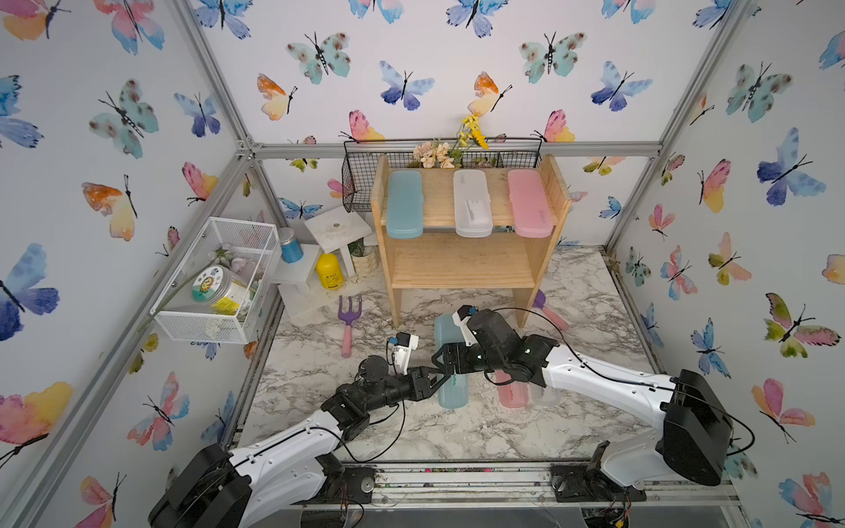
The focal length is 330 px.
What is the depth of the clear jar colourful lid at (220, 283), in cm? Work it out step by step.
Actual span ~ 6.9 cm
Opposite edges: (219, 300), (220, 266)
Span in the image = sqrt((220 - 219)**2 + (300 - 266)**2) = 34 px
Distance from the camera = focal length * actual span / span in the image = 330 * 6.9 / 34 = 67.0 cm
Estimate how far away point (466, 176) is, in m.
0.767
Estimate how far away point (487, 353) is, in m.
0.666
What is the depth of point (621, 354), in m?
0.969
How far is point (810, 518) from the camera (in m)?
0.587
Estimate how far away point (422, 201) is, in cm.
71.6
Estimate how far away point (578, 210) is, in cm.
115.6
